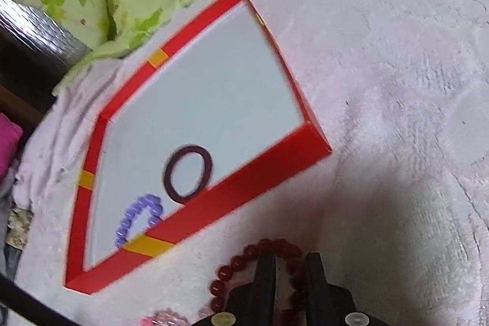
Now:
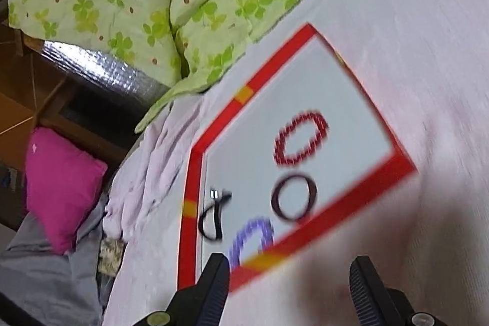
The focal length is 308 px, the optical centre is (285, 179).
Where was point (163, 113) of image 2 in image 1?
[80, 76]
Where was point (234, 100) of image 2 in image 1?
[147, 63]
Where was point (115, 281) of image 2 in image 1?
[22, 255]
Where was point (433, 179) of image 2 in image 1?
[351, 162]
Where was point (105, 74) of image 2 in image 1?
[33, 32]
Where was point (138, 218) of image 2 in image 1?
[46, 187]
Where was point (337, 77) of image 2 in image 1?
[256, 44]
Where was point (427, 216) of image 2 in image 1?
[338, 208]
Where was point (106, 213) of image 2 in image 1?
[16, 181]
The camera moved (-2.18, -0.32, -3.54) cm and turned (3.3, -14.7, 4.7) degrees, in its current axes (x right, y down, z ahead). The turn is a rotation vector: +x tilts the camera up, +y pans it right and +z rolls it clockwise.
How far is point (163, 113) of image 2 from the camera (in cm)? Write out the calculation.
Match in image 1: (80, 76)
Lens distortion: too large to triangulate
Depth: about 68.0 cm
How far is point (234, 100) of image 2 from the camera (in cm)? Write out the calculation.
Match in image 1: (147, 63)
Lens distortion: too large to triangulate
Depth: about 43.1 cm
